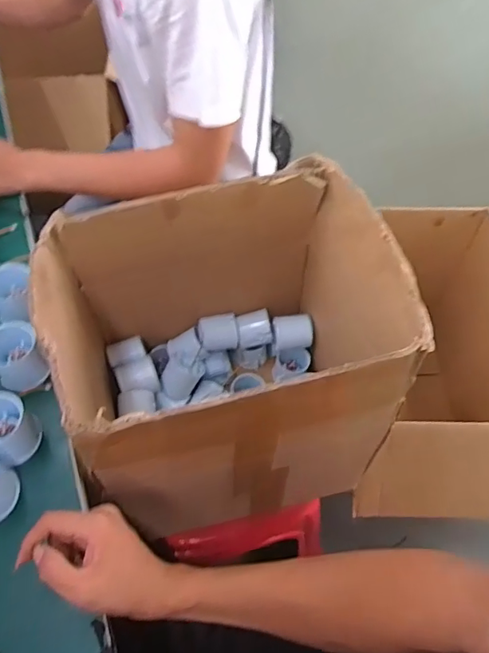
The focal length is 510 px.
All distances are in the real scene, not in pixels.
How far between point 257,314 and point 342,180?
28.4cm

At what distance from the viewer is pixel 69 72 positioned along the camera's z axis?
4.715ft

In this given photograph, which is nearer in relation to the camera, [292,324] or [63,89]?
[292,324]

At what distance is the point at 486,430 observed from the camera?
0.85 meters

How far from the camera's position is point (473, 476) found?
2.860ft

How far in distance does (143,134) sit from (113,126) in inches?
23.21

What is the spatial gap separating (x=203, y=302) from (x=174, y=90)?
0.964ft

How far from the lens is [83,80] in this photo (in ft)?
4.85

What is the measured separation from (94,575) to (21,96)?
135.4 cm

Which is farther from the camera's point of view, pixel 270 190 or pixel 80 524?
pixel 270 190

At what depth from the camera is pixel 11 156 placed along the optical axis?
2.165ft

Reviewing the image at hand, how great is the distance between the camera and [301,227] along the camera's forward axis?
0.68 meters

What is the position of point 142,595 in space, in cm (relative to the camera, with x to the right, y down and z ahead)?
(-8.0, 21.2, 38.6)

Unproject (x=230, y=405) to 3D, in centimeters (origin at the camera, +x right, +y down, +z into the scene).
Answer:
(-1.2, 6.7, 42.0)

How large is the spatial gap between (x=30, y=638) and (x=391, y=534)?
3.026 ft

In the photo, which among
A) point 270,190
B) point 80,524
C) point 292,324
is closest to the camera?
point 80,524

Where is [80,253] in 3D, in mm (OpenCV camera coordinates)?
(-197, -87, 602)

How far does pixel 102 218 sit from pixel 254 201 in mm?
179

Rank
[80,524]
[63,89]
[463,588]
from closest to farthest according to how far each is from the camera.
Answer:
[463,588] → [80,524] → [63,89]

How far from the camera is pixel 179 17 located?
1.770 feet

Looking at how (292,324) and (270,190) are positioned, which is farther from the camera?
(292,324)

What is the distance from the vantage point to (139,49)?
0.62 meters

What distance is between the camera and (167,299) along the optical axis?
74.8cm
